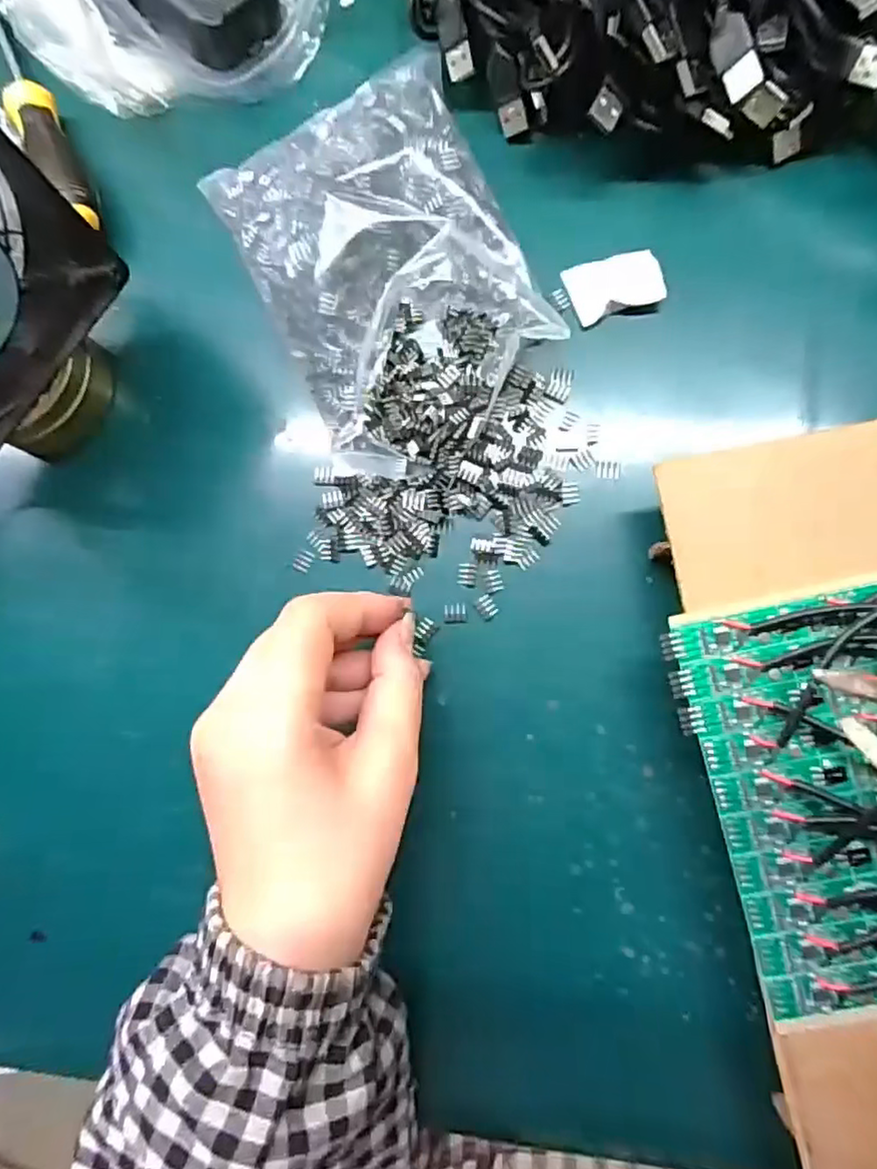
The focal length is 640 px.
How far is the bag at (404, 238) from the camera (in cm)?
28.2
